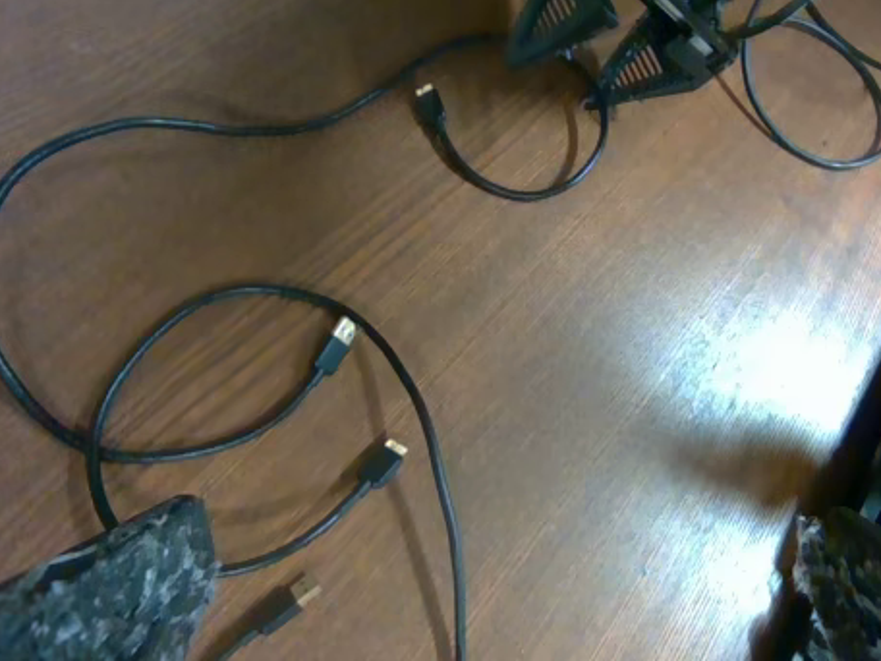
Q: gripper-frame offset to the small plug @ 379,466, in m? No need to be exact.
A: Left: 0.08 meters; down: 0.15 meters; forward: 0.20 meters
